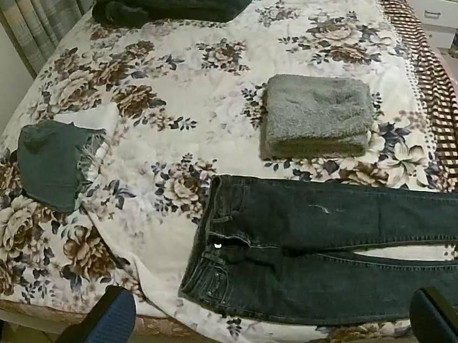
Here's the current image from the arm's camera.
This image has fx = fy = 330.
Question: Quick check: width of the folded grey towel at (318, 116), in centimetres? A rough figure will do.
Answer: approx. 32 cm

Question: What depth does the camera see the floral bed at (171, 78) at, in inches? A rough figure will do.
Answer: approx. 45 in

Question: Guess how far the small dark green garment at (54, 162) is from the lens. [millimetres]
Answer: approx. 833 mm

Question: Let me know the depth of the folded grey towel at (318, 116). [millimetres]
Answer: approx. 920 mm

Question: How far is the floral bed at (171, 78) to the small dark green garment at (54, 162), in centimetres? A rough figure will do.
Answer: approx. 53 cm

